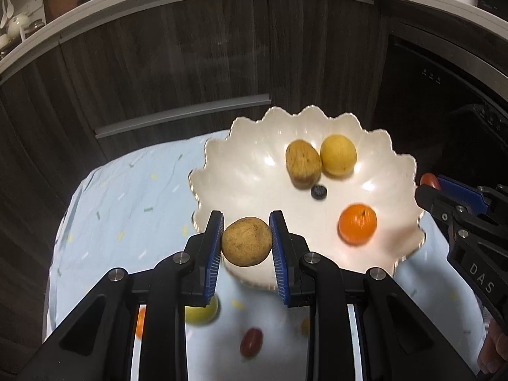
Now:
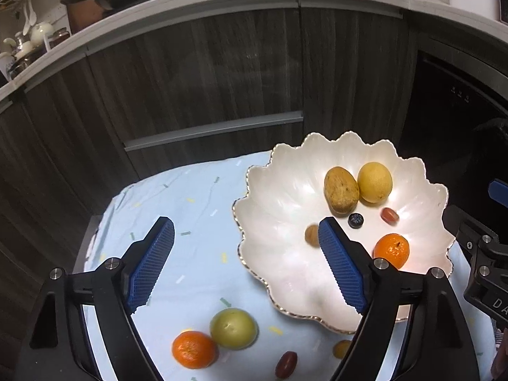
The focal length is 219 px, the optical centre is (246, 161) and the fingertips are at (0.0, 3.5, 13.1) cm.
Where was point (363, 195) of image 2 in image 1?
[326, 167]
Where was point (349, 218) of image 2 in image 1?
[312, 190]
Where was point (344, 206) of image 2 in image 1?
[305, 177]
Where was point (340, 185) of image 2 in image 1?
[301, 156]
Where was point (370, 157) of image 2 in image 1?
[333, 130]
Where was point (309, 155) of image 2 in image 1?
[270, 128]
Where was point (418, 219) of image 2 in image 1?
[385, 190]
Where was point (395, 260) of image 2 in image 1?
[361, 231]
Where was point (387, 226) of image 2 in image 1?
[352, 197]
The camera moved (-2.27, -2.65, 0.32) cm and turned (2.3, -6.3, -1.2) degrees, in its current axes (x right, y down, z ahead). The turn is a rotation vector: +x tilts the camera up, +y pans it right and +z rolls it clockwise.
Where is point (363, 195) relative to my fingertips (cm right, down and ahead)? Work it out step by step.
Match in image 1: (326, 167)
Lens distortion: too large to triangulate
Estimated depth ≈ 27.3 cm
Right of the camera ≈ 16.5 cm
Down from the camera ≈ 4.8 cm
From the fingertips = (right, down, depth) - fingertips = (16.5, 4.8, 27.3) - (0.0, 3.5, 13.1) = (16.5, 1.3, 14.2) cm
Would the fingertips close on that exact spot? no
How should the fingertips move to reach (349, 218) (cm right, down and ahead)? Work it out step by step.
Match in image 1: (312, 190)
Lens distortion: too large to triangulate
Estimated depth ≈ 26.2 cm
Right of the camera ≈ 13.8 cm
Down from the camera ≈ 7.6 cm
From the fingertips = (right, down, depth) - fingertips = (13.8, 7.6, 26.2) - (0.0, 3.5, 13.1) = (13.8, 4.1, 13.1) cm
Would the fingertips close on that exact spot? no
